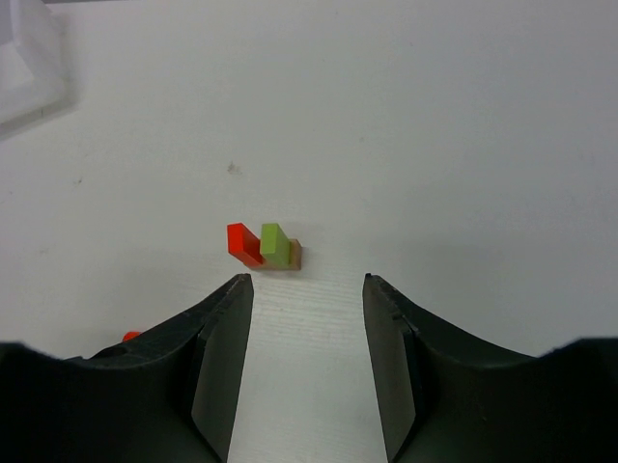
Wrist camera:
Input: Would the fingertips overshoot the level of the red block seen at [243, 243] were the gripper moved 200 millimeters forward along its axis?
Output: yes
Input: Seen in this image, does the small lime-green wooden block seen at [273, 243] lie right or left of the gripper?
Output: left
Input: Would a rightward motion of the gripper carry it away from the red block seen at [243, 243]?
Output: yes
